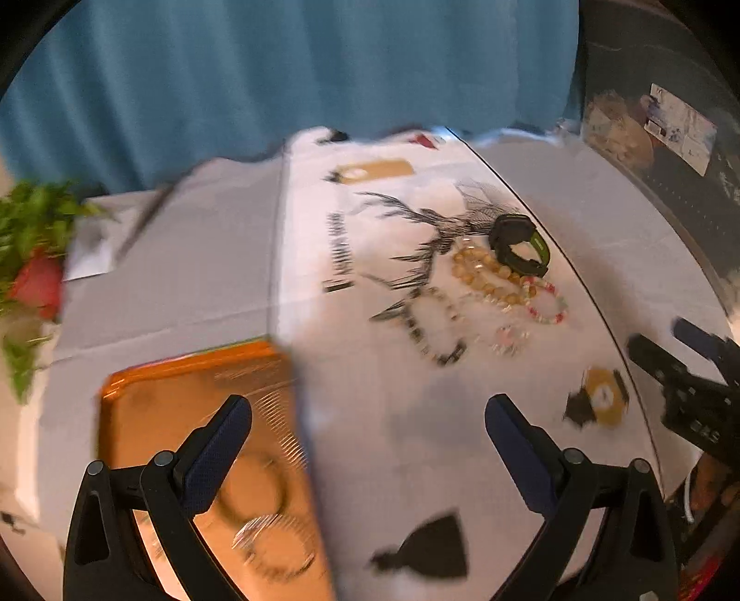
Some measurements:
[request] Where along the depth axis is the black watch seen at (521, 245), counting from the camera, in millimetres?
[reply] 268 millimetres
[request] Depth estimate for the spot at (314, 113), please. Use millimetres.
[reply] 428 millimetres
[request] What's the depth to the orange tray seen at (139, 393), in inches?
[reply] 8.7 inches
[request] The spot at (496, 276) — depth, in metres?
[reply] 0.254 metres
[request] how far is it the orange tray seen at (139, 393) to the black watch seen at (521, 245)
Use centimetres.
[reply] 43.9 centimetres
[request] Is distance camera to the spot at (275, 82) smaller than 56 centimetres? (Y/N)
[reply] Y
